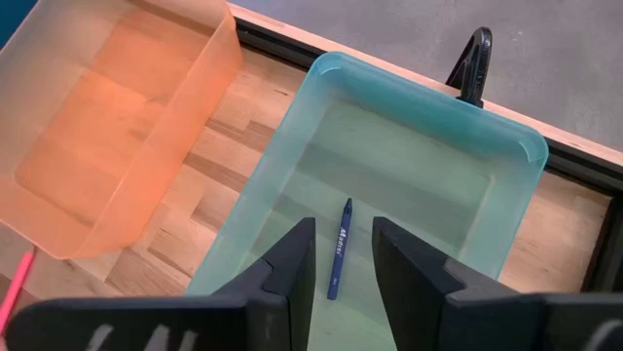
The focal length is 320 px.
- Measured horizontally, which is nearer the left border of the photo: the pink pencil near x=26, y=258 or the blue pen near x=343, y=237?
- the pink pencil
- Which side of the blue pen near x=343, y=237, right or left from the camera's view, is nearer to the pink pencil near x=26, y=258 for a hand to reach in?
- left
